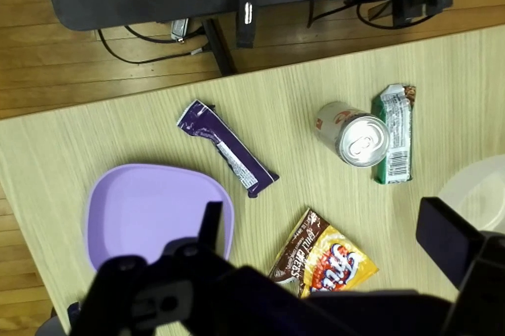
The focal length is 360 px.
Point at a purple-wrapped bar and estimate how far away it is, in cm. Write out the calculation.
Position in the image: (230, 148)
Edge pixels: (186, 108), (266, 187)
Size in the image = √((266 - 186)² + (187 - 108)²) = 112 px
Real size ≈ 14.1 cm
Distance from the camera = focal length · real size / size in the image = 360 · 14.1 / 112 = 45.3 cm
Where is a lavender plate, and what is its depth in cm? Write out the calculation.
Position in the image: (147, 212)
Edge pixels: (85, 219), (233, 206)
Size in the image = √((233 - 85)² + (219 - 206)²) = 149 px
Real size ≈ 18.6 cm
Distance from the camera = focal length · real size / size in the image = 360 · 18.6 / 149 = 44.9 cm
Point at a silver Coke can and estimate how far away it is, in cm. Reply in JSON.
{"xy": [363, 140], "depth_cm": 36.7}
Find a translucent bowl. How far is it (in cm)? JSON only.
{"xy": [501, 192], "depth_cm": 51.4}
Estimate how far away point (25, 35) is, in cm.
106.1
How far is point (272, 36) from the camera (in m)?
1.094
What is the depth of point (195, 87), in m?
0.439
